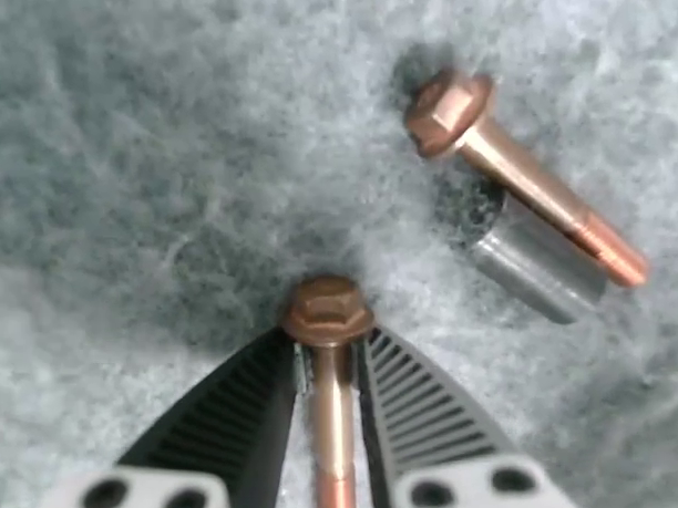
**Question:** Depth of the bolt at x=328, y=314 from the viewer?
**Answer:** Maybe 11.2 cm.

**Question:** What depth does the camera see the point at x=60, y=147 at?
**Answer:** Roughly 10.8 cm.

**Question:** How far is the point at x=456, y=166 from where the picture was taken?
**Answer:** That's 12.0 cm.

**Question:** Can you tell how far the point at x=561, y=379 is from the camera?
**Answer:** 13.8 cm from the camera.

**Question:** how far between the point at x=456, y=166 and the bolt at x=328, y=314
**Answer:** Close to 4.7 cm.

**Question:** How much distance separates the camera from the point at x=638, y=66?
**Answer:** About 11.6 cm from the camera.

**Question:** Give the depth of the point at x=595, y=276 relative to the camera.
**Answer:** Roughly 12.2 cm.

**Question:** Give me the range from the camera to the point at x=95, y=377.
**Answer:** Around 12.1 cm.

